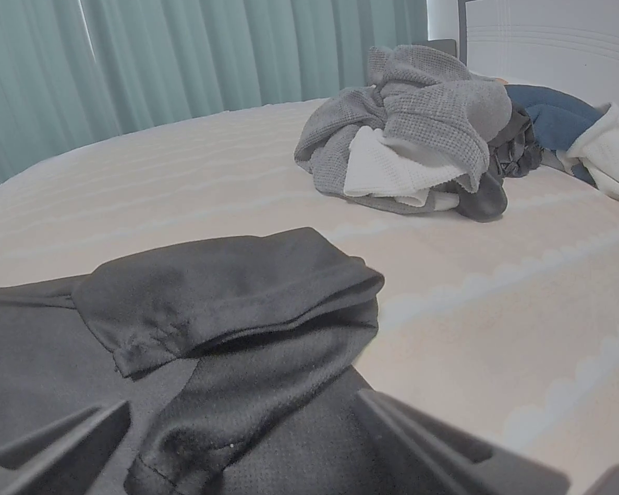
Looking through the camera, the point at (x=259, y=367) is about 10 cm away.
From the viewpoint of this photo, the point at (x=262, y=140) is 47 cm away.
Of the two, the point at (x=36, y=79) and the point at (x=257, y=317), the farther is the point at (x=36, y=79).
The photo places the point at (x=244, y=75) at a depth of 117 cm.
Of the point at (x=205, y=121) and the point at (x=284, y=89), the shallower in depth is the point at (x=205, y=121).
The 3D distance between the point at (x=205, y=121) and the point at (x=284, y=89) comes to 63 cm.
